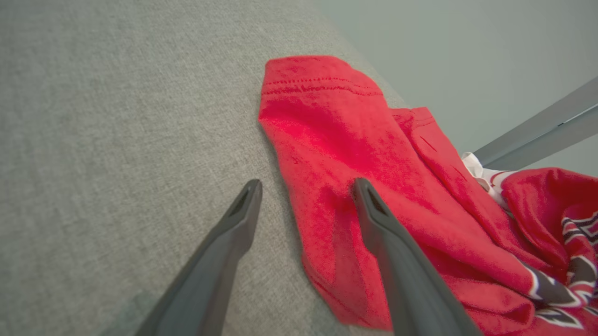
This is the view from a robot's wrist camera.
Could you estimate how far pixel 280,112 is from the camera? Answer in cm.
~13.2 centimetres
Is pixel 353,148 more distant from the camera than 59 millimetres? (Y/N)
Y
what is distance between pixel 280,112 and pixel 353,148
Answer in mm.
~47 millimetres
